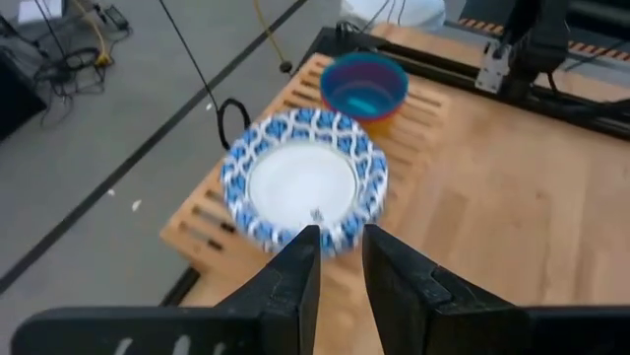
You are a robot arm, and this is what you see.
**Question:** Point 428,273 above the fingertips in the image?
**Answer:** no

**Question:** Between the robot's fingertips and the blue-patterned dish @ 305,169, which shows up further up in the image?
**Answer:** the blue-patterned dish @ 305,169

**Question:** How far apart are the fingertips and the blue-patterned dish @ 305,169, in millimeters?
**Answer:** 282 mm

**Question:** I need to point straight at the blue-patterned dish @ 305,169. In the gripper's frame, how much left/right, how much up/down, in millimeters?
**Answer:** left by 26 mm, down by 64 mm

